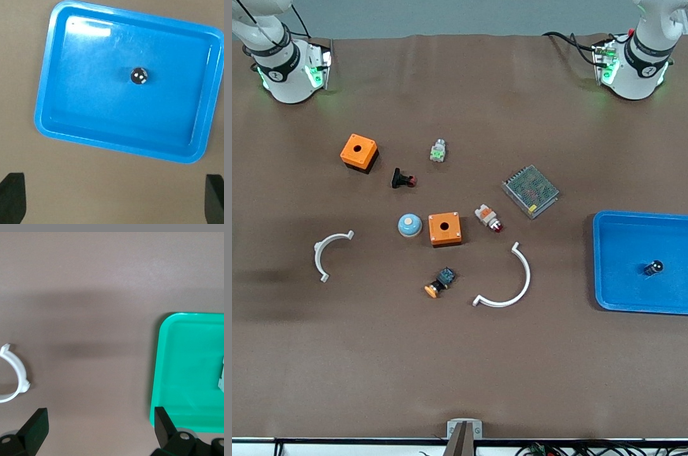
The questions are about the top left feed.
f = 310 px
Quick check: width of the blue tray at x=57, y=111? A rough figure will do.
13 inches.
